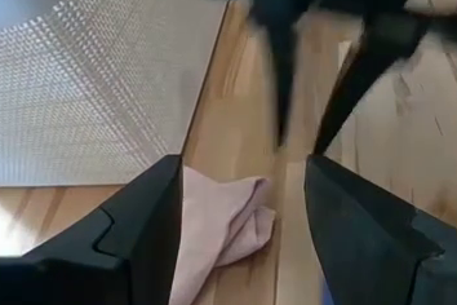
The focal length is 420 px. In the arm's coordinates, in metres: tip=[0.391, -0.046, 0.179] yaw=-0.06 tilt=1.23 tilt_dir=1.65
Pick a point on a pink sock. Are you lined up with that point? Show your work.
Pink sock: pixel (221, 235)
Spot straight below the gripper: below the picture
Gap right in the picture ~ -0.068 m
Gap up in the picture ~ 0.092 m
Picture right, in the arm's axes = (cos(yaw), sin(yaw)) = (cos(-0.06), sin(-0.06)) = (0.998, -0.060)
Picture up, in the arm's axes = (-sin(yaw), cos(yaw)) = (0.060, 0.998)
Move = gap right * picture right + gap up * picture up = -0.068 * (0.998, -0.060) + 0.092 * (0.060, 0.998) = (-0.062, 0.096) m
New position = tip + move = (0.391, -0.046) + (-0.062, 0.096) = (0.329, 0.050) m
Distance to move = sqrt((-0.062)**2 + 0.096**2) = 0.114 m
Lined up (within 0.02 m)? 0.114 >= 0.02, so no
